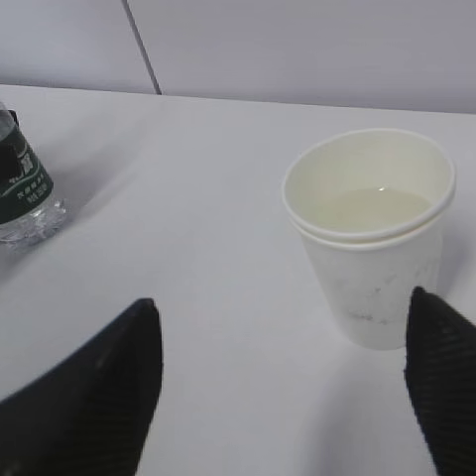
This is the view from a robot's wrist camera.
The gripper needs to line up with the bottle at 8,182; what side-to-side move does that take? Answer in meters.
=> It comes to 0.186 metres left.
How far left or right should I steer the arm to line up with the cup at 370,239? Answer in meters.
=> 0.034 metres right, approximately.
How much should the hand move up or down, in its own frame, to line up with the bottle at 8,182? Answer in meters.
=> You'd move 0.044 metres down.
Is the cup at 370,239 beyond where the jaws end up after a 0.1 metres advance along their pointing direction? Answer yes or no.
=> no
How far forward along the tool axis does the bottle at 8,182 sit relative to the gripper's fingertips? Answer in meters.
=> Roughly 0.226 metres ahead of the tips.
